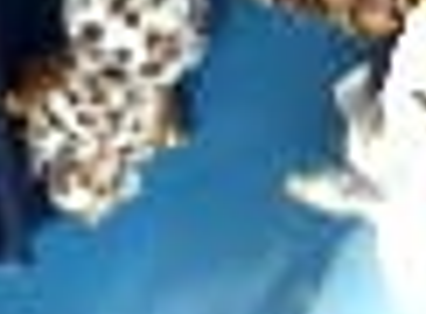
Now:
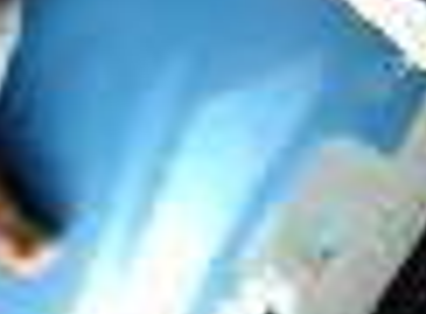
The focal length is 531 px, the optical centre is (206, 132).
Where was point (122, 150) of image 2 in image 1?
[223, 97]
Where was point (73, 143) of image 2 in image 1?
[205, 96]
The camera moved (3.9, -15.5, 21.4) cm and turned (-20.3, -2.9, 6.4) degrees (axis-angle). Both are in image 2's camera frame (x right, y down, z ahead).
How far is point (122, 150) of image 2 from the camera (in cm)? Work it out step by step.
Match in image 1: (223, 97)
Lens distortion: small
Corrected for the turn = (223, 97) rotated by (20.3, 2.9, -6.4) degrees = (237, -109)
Shift in y = -109 − 150 = -259 px
Pixels from centre = -109 − 132 = -241 px
Depth = (focal length × move down − pixels from centre × move ahead) ÷ shift = (531 × (-15.5) − (-241) × 21.4) ÷ (-259) = (-8230.5 − (-5157.4)) ÷ (-259) = -3073.1 ÷ (-259) = 11.9 cm
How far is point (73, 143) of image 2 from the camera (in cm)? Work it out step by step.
Match in image 1: (205, 96)
Lens distortion: small
Corrected for the turn = (205, 96) rotated by (20.3, 2.9, -6.4) degrees = (218, -107)
Shift in y = -107 − 143 = -250 px
Pixels from centre = -107 − 132 = -239 px
Depth = (focal length × move down − pixels from centre × move ahead) ÷ shift = (531 × (-15.5) − (-239) × 21.4) ÷ (-250) = (-8230.5 − (-5114.6)) ÷ (-250) = -3115.9 ÷ (-250) = 12.5 cm
